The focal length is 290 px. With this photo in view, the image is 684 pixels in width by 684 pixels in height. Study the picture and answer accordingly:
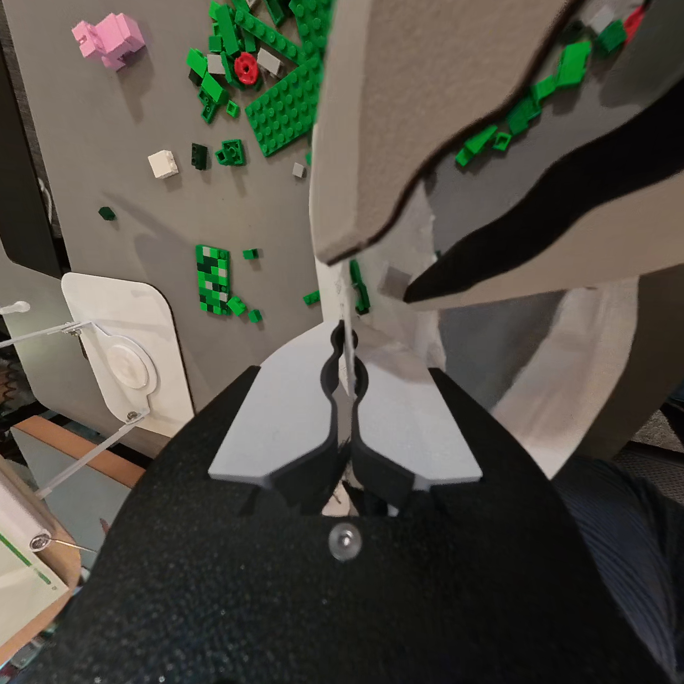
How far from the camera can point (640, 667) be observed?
40mm

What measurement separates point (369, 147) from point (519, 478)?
0.07m

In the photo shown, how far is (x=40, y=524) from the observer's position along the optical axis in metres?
0.25

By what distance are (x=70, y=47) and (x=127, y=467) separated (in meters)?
0.50

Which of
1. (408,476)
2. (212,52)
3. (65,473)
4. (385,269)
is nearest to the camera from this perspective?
(408,476)

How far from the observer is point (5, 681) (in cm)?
267.5

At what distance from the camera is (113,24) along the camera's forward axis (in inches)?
8.03

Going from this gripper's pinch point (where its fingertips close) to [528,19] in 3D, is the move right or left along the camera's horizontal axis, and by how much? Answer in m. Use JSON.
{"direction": "right", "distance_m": 0.019}

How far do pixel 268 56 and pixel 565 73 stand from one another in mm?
176

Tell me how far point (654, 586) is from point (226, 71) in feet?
1.40

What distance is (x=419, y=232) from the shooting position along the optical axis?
0.358ft

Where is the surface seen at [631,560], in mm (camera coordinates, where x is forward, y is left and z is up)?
(184, -185, -140)

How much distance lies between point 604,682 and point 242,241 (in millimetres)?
286

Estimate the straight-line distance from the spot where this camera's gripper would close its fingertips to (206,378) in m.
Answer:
0.26

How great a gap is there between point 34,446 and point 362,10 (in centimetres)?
70.8

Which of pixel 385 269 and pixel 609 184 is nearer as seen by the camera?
pixel 609 184

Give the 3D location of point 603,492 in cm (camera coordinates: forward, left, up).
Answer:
(20.7, -18.8, -10.9)

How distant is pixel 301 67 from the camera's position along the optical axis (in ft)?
0.60

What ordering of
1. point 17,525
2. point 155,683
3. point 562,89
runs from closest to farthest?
point 155,683
point 562,89
point 17,525

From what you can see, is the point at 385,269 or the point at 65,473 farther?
the point at 65,473

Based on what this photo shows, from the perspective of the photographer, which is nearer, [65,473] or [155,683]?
[155,683]

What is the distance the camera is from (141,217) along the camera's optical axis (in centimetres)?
28.1

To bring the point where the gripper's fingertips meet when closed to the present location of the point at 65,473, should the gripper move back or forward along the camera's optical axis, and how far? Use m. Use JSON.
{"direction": "forward", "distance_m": 0.165}

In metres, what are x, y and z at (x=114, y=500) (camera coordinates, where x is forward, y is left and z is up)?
(0.458, 0.362, -0.252)

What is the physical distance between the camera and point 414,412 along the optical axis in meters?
0.08

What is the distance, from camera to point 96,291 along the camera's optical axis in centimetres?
33.8

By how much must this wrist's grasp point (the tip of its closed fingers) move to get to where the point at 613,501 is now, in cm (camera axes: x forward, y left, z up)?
(5.7, -19.0, -12.1)
